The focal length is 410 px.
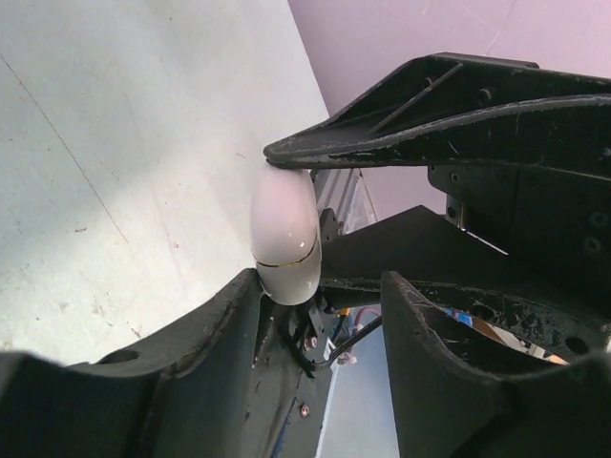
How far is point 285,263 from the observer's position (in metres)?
0.13

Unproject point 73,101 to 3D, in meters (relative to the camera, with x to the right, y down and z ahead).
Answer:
(-0.113, -0.062, 0.206)

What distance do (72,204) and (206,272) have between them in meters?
0.10

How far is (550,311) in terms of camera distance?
13.4 cm

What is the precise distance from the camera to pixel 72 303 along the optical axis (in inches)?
7.25

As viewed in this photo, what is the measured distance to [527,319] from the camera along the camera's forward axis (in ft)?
0.46

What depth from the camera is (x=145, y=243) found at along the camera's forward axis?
0.23 metres

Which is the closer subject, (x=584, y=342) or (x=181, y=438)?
(x=181, y=438)

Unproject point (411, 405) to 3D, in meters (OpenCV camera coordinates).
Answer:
(0.025, 0.040, 0.093)

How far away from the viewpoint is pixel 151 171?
245 millimetres

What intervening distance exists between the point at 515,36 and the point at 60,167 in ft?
1.84

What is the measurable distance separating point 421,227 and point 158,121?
0.18 metres

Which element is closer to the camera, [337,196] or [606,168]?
[606,168]

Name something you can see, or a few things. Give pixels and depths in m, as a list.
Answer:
- case (284, 229): 0.131 m

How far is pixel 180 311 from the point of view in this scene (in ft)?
0.80

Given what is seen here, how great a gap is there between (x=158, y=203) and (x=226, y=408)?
0.569ft

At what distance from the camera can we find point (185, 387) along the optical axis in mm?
69

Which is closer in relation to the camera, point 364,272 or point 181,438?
point 181,438
